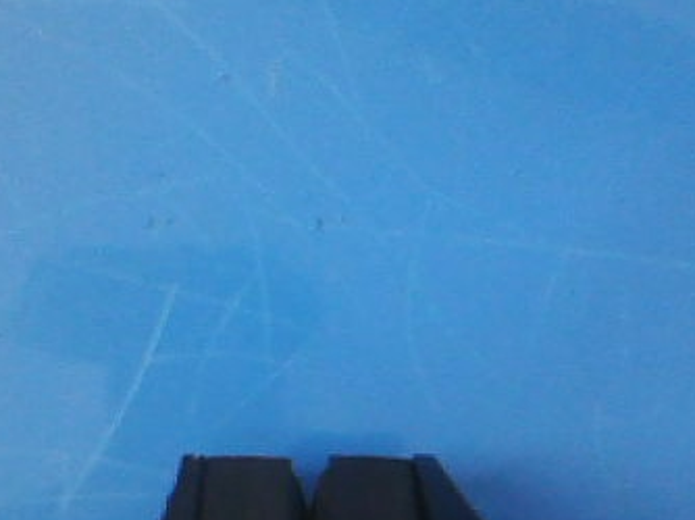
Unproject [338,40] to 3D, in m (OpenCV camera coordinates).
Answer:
(-0.001, -0.028, 0.129)

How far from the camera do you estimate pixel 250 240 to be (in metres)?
0.131

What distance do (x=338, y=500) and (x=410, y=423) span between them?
0.028 meters

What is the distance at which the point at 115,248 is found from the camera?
0.129 metres

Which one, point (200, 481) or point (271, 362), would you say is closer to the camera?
point (200, 481)

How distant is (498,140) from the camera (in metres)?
0.132

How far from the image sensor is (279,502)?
103 millimetres

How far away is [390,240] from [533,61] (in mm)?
29

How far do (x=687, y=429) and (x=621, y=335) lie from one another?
0.015 m

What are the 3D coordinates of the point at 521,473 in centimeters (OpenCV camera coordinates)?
(2.2, 2.7, 13.2)

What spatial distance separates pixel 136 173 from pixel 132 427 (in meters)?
0.032

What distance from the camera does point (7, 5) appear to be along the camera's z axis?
0.126m

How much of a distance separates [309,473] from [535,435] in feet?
0.096

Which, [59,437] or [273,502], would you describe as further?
[59,437]

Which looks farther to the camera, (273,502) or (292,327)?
(292,327)

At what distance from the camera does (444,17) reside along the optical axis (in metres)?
0.130

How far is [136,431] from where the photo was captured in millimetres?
129

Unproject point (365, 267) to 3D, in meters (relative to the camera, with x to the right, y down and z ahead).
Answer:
(0.002, 0.001, 0.131)

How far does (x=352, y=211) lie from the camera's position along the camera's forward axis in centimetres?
13.1

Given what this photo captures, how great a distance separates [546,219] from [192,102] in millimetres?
47

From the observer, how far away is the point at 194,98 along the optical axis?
12.7cm
